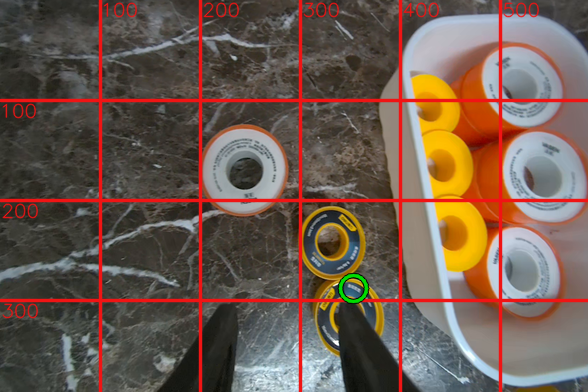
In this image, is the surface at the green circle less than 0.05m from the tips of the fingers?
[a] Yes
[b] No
b
